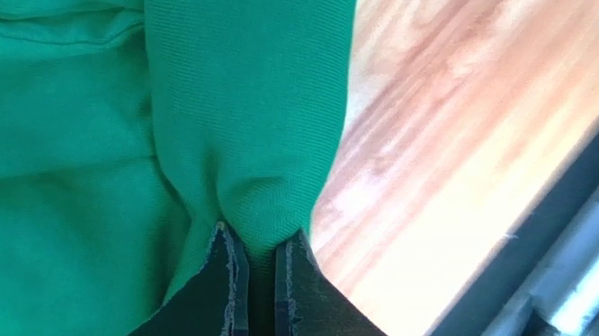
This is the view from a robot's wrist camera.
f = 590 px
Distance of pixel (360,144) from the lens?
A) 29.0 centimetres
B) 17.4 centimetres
B
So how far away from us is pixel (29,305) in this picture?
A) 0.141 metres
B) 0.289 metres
A
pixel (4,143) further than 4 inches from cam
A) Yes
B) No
A
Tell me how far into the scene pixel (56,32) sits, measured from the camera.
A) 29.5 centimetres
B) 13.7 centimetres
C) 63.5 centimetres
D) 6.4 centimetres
B
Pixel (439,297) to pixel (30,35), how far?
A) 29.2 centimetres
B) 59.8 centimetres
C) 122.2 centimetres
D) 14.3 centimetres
D
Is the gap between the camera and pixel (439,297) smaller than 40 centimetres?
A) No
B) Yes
B
